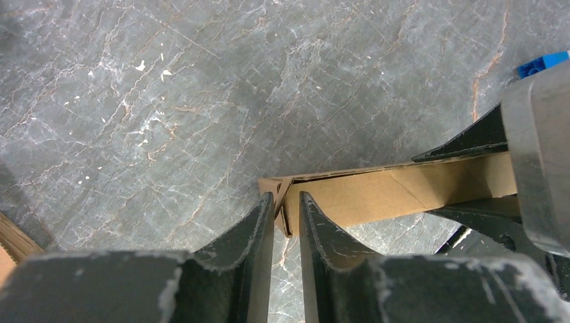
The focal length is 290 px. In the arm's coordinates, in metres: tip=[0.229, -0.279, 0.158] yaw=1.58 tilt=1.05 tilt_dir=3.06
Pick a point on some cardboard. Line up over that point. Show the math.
Cardboard: pixel (363, 195)
Going straight down, the gripper lands at: (282, 199)
Offset right in the picture ~ 0.048 m
Offset up in the picture ~ 0.003 m
Picture right, in the arm's axes = (cos(yaw), sin(yaw)) = (cos(1.58), sin(1.58)) = (-0.009, 1.000)
Picture up, in the arm's axes = (-sin(yaw), cos(yaw)) = (-1.000, -0.009)
Move = offset right * picture right + offset up * picture up = 0.048 * (-0.009, 1.000) + 0.003 * (-1.000, -0.009) = (-0.003, 0.048) m
Target = tip + move = (0.229, -0.279) + (-0.003, 0.048) = (0.226, -0.231) m
Length of the move = sqrt((-0.003)**2 + 0.048**2) = 0.048 m
Lined up before moving (within 0.02 m)? 0.048 >= 0.02, so no
